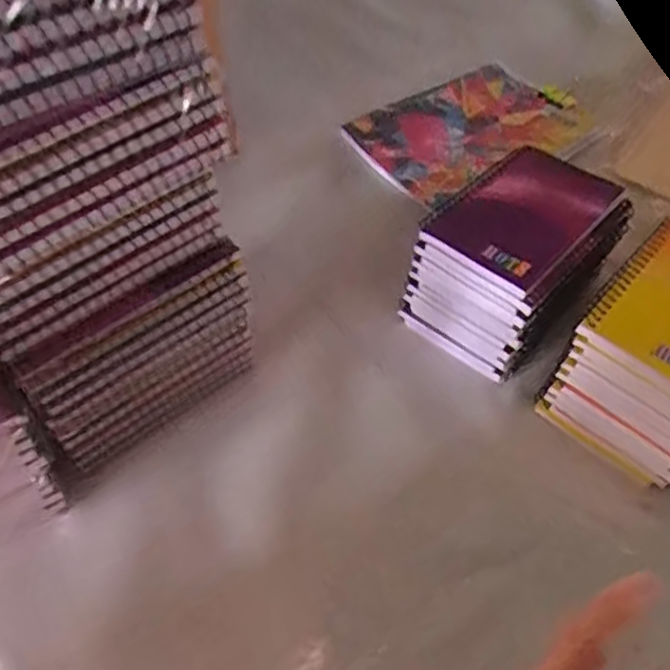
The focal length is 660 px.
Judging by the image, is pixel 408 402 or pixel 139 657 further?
pixel 408 402

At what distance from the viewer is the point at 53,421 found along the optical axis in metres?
0.349

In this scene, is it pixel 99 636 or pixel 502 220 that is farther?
pixel 502 220

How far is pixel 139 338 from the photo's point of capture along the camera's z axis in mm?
352

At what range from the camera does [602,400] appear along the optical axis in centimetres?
39.3

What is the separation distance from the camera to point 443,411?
43.4 cm

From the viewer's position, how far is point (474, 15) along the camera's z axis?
32.51 inches

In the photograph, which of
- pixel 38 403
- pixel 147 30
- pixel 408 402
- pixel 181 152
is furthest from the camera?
pixel 408 402

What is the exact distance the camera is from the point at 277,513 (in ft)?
1.240

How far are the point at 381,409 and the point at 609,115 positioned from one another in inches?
14.16

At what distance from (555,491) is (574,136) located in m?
0.332

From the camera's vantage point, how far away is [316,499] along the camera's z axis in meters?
0.386

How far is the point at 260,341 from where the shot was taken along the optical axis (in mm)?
459

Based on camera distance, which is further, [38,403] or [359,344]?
[359,344]

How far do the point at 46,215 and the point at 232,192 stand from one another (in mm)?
291

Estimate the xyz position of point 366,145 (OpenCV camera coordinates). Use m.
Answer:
(0.027, -0.162, 0.564)

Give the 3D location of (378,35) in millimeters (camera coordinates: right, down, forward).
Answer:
(50, -349, 769)

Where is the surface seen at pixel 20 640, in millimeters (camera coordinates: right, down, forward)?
(-163, 158, 343)

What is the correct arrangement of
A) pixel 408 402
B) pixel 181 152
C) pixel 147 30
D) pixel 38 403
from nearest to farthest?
1. pixel 147 30
2. pixel 181 152
3. pixel 38 403
4. pixel 408 402

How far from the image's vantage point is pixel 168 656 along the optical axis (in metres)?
0.338

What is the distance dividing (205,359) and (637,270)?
0.266m

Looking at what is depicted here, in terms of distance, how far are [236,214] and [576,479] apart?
319mm

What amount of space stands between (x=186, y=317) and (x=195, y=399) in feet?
0.262
